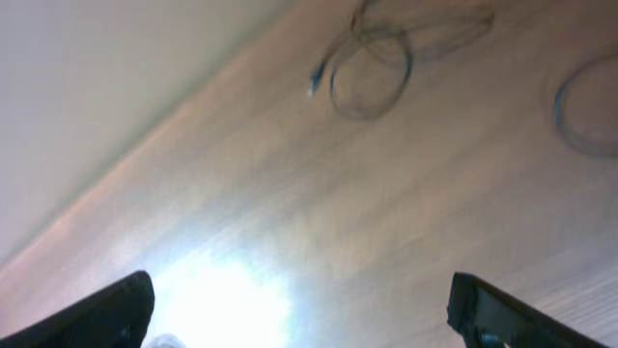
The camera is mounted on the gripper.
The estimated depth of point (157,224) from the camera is 52.0 centimeters.
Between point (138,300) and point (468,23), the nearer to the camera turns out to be point (138,300).
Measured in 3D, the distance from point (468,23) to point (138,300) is 45.4 centimeters.
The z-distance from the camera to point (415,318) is 35.0 centimeters.
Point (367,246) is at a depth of 38.6 centimeters.
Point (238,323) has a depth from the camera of 43.0 centimeters.
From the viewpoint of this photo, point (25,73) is 40.2 centimeters away.
